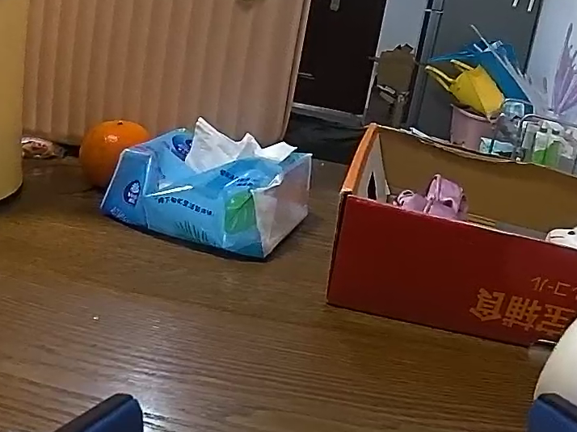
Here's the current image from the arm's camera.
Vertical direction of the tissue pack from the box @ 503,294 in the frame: up
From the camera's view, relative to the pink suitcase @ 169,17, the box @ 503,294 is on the right.
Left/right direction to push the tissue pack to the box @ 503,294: right.
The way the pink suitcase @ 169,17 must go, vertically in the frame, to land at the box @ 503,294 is down.
